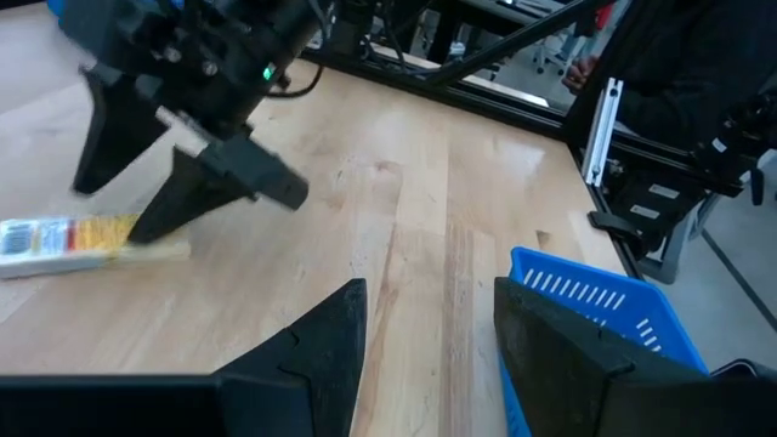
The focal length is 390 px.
The vertical direction in the image that takes the gripper away from the blue slatted plastic basket at (619,301) is up.
Horizontal centring requires the eraser to move toward the right.
Horizontally in the image, the eraser is, relative to the blue slatted plastic basket at (619,301), to the left.
